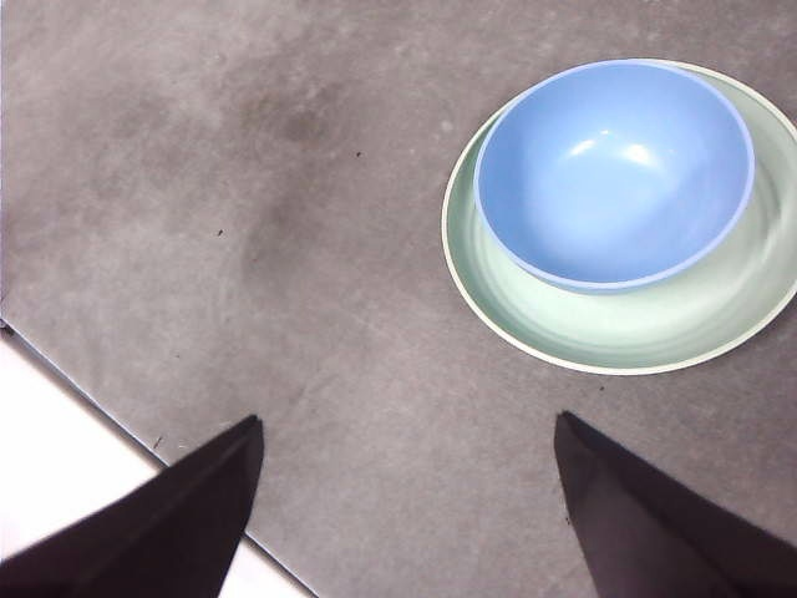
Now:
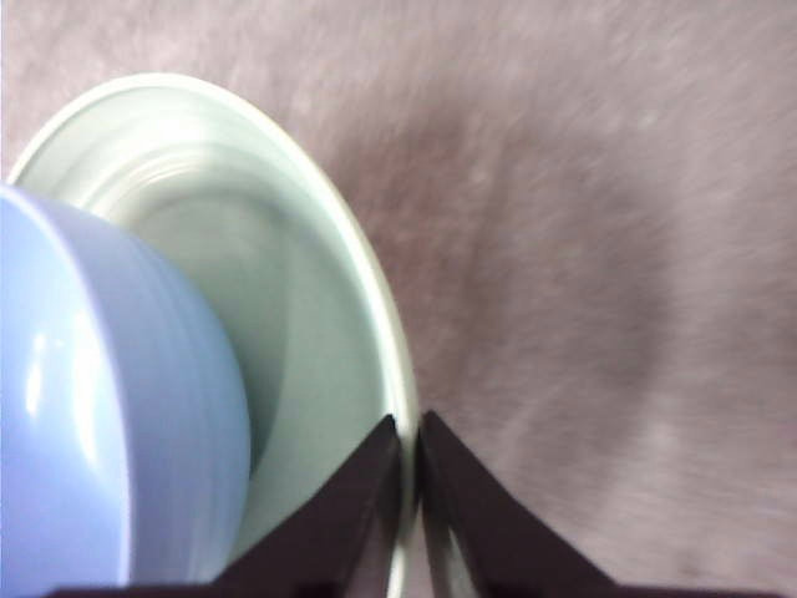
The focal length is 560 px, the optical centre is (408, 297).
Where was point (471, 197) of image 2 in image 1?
[537, 56]
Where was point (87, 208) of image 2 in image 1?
out of view
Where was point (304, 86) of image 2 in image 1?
out of view
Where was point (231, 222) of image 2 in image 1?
out of view
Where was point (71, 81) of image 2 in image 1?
out of view
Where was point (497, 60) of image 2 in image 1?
out of view
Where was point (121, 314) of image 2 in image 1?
out of view
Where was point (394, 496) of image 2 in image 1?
on the gripper
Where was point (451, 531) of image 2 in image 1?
on the gripper
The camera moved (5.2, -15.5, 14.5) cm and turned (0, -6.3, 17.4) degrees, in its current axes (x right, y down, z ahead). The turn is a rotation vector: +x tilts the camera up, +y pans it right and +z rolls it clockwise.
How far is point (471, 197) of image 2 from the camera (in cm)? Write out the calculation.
Match in image 1: (537, 56)
Lens distortion: small
With the camera's turn undone = (537, 56) rotated by (0, 6.3, -17.4) degrees = (522, 12)
Parallax in y = 12 − 197 = -185 px
Pixels from centre = 12 − 297 = -285 px
Depth = (focal length × move down − pixels from centre × move ahead) ÷ parallax = (560 × (-15.5) − (-285) × 14.5) ÷ (-185) = (-8680 − (-4132.5)) ÷ (-185) = -4547.5 ÷ (-185) = 24.6 cm
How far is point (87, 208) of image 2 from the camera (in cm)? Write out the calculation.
Match in image 1: out of view, so can't triangulate
Depth by eye ≈ 18.0 cm
